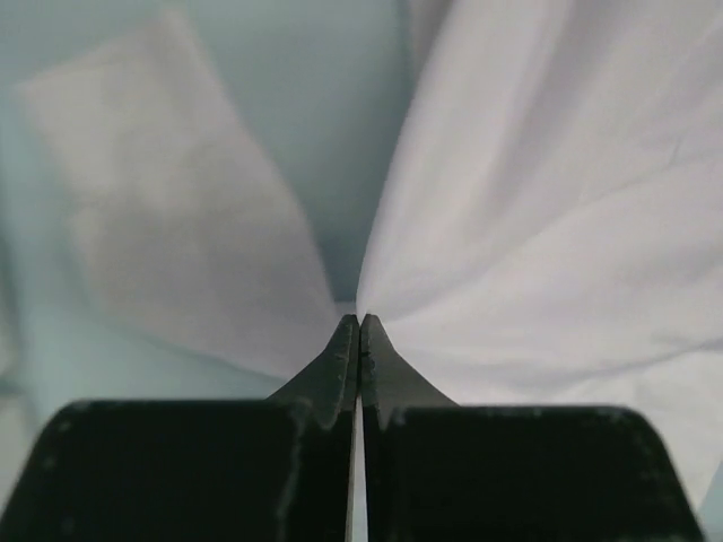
(1) Is the point at (x=704, y=97) nearer to the point the photo was taken from than the point at (x=656, y=399)?
Solution: yes
(2) Camera distance of the point at (x=416, y=376)?
Solution: 0.093 m
(3) what is distance of the point at (x=241, y=204) to the camera
Solution: 0.227 m
(4) What is the depth value of the point at (x=155, y=273)?
Solution: 0.240 m
(5) How far is the point at (x=380, y=346) to the point at (x=416, y=376)?
Solution: 0.021 m
(6) Please tell me whether the point at (x=419, y=311) or the point at (x=380, y=346) is farther from the camera.
Solution: the point at (x=419, y=311)
